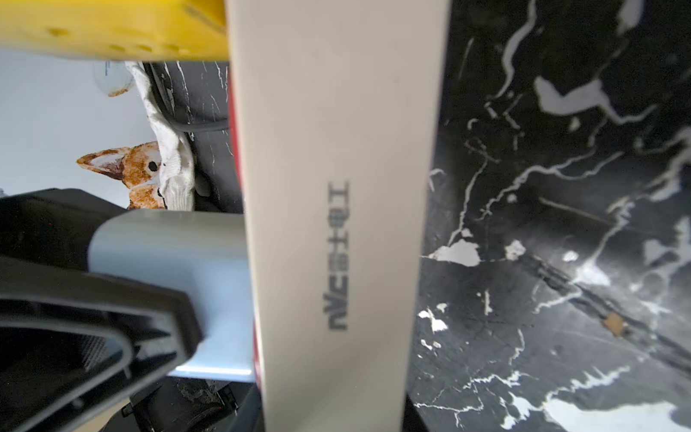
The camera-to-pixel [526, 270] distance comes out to 103 mm.
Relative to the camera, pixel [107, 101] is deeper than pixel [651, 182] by 307 mm.
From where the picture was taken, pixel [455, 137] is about 103 mm away.
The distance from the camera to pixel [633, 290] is 85 mm.
